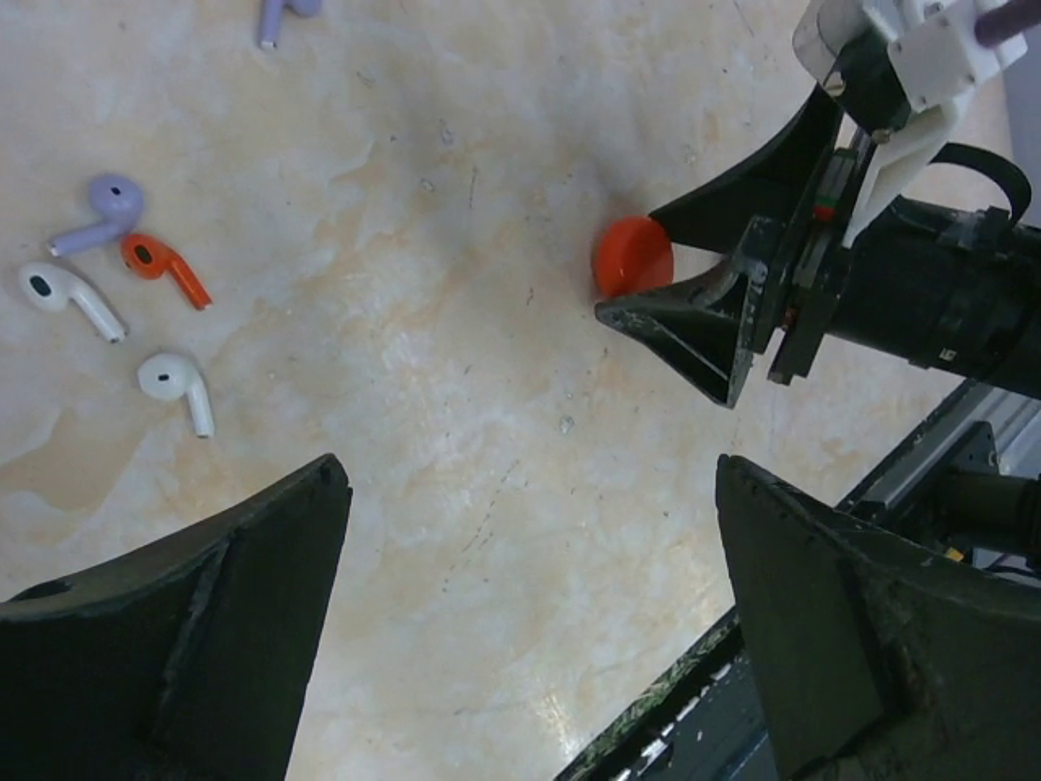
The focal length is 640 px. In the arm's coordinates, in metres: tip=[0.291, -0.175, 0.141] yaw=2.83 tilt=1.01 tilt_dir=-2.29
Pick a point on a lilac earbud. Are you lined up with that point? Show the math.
Lilac earbud: pixel (117, 199)
Where the gripper would land if it went straight down: (367, 445)
Offset right in the image: about -0.086 m
Offset up in the image: about 0.082 m
Image right, in the arm's axes = (cos(yaw), sin(yaw)) = (cos(2.83), sin(2.83)) = (-0.952, 0.307)
Image up, in the arm's axes = (-sin(yaw), cos(yaw)) = (-0.307, -0.952)
Move = offset right * image right + offset up * image up = -0.086 * (-0.952, 0.307) + 0.082 * (-0.307, -0.952) = (0.057, -0.104) m
Target = tip + move = (0.291, -0.175) + (0.057, -0.104) = (0.348, -0.279) m
Length of the move = sqrt(0.057^2 + (-0.104)^2) = 0.119 m
Lined up (within 0.02 m)? 0.119 >= 0.02, so no
